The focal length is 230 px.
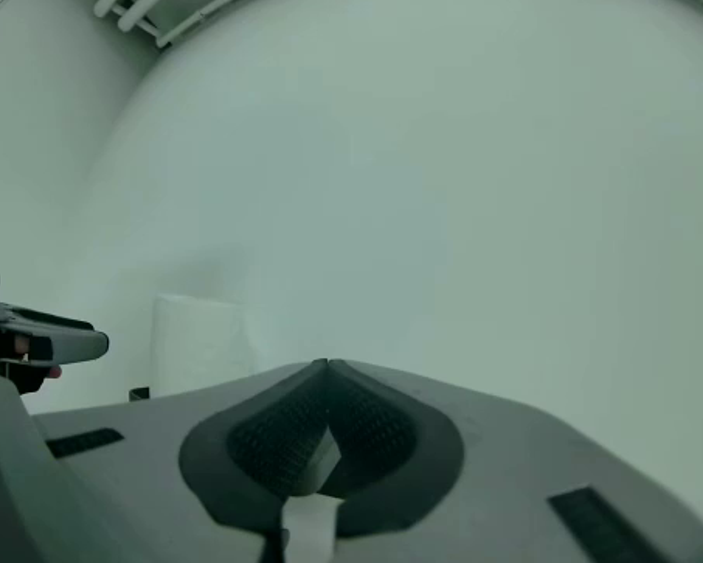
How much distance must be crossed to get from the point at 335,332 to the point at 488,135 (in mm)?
251

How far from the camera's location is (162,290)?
0.912 ft

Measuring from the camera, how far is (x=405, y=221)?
20.8 centimetres

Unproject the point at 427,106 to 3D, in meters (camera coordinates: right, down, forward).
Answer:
(0.095, -0.200, 0.223)

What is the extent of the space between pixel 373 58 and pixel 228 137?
0.885 feet

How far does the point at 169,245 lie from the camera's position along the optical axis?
0.29m

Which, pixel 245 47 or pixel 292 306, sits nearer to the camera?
pixel 292 306

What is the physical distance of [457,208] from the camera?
198 millimetres

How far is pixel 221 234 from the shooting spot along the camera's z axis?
0.868 feet

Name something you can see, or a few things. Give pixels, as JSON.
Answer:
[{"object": "roll", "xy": [196, 341]}]

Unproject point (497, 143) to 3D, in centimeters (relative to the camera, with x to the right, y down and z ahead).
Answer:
(15.5, -13.5, 19.8)

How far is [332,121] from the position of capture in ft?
0.83

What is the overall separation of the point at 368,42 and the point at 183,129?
425 mm

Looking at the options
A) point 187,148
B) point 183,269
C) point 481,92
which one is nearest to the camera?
point 481,92

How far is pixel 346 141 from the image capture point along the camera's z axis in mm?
241

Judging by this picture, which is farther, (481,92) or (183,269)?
(183,269)

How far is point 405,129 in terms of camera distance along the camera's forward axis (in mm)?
225

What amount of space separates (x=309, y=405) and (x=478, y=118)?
30.0cm
